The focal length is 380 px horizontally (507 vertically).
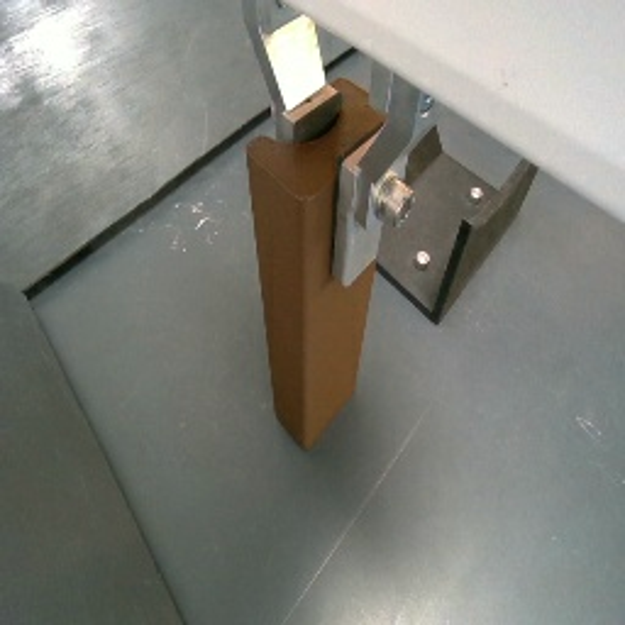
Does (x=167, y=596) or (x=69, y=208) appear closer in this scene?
(x=167, y=596)

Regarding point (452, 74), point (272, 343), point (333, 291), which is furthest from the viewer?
point (272, 343)

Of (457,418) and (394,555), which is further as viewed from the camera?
(457,418)

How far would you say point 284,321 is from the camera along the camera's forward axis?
0.168m

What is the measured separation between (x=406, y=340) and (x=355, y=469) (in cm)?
7.9

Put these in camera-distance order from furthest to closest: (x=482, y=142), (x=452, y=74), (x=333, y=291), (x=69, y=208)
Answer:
1. (x=482, y=142)
2. (x=69, y=208)
3. (x=333, y=291)
4. (x=452, y=74)

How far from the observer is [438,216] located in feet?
1.012

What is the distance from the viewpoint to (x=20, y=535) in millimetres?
171

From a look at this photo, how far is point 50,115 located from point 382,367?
0.282 metres

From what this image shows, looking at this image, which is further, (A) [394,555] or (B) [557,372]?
(B) [557,372]

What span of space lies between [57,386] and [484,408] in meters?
0.272

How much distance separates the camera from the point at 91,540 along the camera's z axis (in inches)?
7.42

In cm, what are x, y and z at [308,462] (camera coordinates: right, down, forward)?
(0.2, 6.7, 23.1)

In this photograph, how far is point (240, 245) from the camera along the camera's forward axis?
0.308m

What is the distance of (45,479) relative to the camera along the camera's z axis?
19.4cm

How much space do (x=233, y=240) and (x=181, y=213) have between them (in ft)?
0.172

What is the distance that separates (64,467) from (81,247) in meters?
0.144

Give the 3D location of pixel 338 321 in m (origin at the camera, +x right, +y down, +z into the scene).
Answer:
(0.015, 0.002, 0.177)

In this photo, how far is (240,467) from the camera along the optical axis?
0.756 feet

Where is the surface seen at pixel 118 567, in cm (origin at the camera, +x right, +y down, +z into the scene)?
(-9.2, 9.4, 18.7)

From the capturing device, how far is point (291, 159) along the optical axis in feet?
0.423

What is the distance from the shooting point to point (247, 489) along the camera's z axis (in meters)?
0.225

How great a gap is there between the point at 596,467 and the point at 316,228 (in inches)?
8.55
